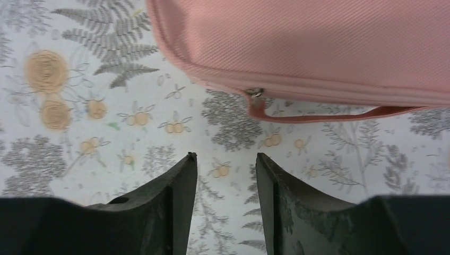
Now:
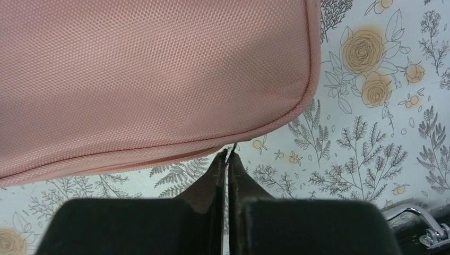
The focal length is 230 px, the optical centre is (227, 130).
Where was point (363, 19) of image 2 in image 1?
out of view
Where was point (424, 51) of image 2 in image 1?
out of view
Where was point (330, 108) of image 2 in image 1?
hidden
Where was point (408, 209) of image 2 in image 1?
out of view
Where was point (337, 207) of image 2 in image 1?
on the gripper
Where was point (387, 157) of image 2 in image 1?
out of view
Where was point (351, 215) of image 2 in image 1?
on the gripper
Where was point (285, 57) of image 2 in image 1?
out of view
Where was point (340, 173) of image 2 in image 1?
out of view
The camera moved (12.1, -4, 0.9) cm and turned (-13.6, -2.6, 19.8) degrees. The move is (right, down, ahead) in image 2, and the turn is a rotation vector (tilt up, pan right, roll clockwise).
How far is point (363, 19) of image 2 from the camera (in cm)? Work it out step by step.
Match in image 1: out of view, so can't triangulate
Depth by eye ~ 19.7 cm
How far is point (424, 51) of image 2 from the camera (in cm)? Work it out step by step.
Match in image 1: out of view, so can't triangulate
Depth by eye ~ 20.8 cm
